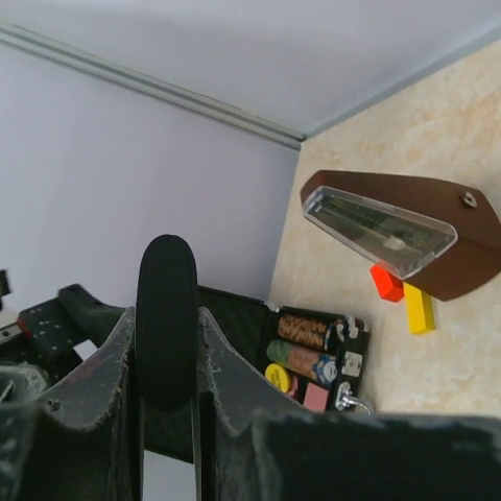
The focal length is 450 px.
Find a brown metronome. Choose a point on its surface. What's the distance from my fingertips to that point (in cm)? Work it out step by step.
Where the fingertips would meet: at (171, 316), depth ≈ 14.9 cm
Brown metronome: at (419, 223), depth ≈ 43.1 cm
Forward = object depth − fingertip depth = 43.1 − 14.9 = 28.2 cm
Right of the fingertips ≈ 23.0 cm
Down from the fingertips ≈ -4.9 cm
Total distance = √(forward² + right² + down²) = √(28.2² + 23.0² + (-4.9)²) = 36.7 cm
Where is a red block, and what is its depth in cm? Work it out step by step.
Location: (390, 291)
Edges: (372, 275), (402, 296)
Size in the image = √((402 − 372)² + (296 − 275)²) = 37 px
Real size ≈ 4.4 cm
Distance from the camera = focal length × real size ÷ size in the image = 450 × 4.4 ÷ 37 = 53.5 cm
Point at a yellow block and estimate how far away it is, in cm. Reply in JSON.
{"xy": [419, 302], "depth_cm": 51.7}
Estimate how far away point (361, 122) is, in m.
0.752
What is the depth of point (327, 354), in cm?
62.1
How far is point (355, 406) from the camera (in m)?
0.572
